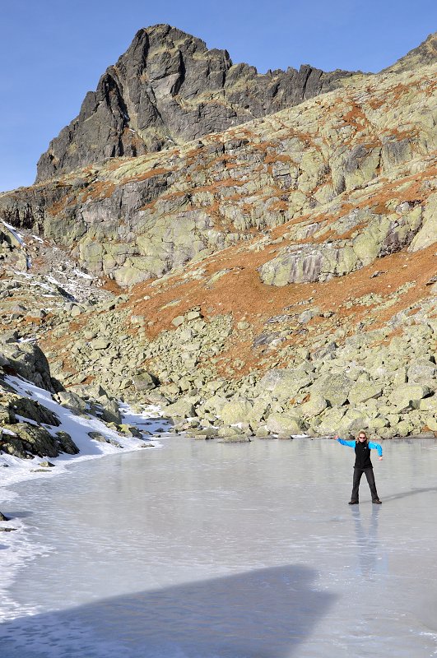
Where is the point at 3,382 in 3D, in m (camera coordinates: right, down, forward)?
(-11.23, 2.78, 27.14)

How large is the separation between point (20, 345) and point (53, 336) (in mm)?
32742

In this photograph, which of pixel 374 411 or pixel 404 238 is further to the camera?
pixel 404 238

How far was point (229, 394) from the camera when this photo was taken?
145ft

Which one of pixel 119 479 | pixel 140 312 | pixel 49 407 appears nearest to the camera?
pixel 119 479

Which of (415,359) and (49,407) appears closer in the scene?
(49,407)

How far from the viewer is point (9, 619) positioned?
247 inches

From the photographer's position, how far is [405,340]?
37.0 m

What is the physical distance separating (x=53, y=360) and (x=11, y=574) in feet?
183

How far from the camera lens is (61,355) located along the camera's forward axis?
203 feet

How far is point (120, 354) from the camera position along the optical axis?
59.6m

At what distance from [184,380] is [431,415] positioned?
26525 millimetres

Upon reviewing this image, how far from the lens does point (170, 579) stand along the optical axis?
7.85 meters

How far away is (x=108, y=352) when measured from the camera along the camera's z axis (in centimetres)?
6028

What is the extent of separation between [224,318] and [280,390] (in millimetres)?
22631

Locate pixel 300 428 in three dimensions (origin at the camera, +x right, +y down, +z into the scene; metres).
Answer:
(5.04, 6.07, 31.80)

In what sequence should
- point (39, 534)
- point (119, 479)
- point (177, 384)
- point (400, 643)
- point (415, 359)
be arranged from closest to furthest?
point (400, 643)
point (39, 534)
point (119, 479)
point (415, 359)
point (177, 384)

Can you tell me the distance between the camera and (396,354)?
118 feet

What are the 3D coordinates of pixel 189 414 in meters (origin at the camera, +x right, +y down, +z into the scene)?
(-2.26, 6.76, 40.78)

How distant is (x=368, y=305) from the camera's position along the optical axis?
167 feet

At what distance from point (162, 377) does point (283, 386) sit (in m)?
18.2

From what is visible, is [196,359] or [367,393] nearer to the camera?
[367,393]

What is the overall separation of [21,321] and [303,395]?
2101 inches
